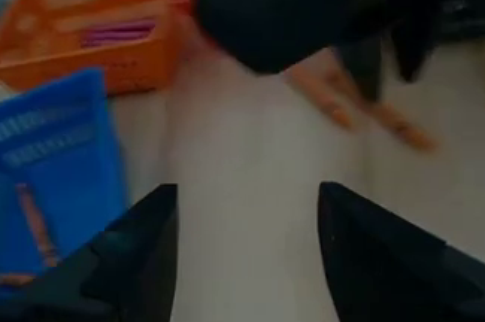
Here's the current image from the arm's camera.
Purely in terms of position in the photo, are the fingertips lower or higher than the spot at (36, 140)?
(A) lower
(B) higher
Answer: (A)
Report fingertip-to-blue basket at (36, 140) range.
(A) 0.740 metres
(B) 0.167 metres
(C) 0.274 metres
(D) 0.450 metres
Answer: (C)
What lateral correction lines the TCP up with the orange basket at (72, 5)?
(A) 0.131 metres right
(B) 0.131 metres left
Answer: (B)
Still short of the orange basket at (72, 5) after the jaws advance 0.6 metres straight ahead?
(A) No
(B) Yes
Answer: (A)
